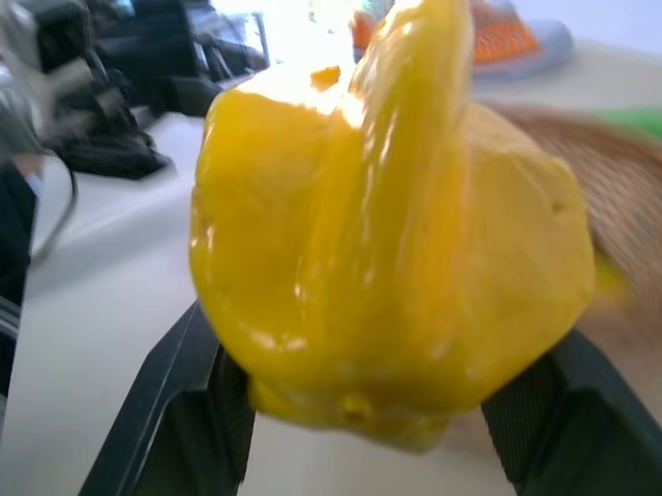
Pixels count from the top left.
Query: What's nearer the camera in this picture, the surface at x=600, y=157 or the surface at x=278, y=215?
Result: surface at x=278, y=215
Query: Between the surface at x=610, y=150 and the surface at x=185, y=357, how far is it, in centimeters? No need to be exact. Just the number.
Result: 27
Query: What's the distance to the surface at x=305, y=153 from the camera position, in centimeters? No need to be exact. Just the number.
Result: 6
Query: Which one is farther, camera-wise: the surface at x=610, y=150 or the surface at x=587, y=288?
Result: surface at x=610, y=150
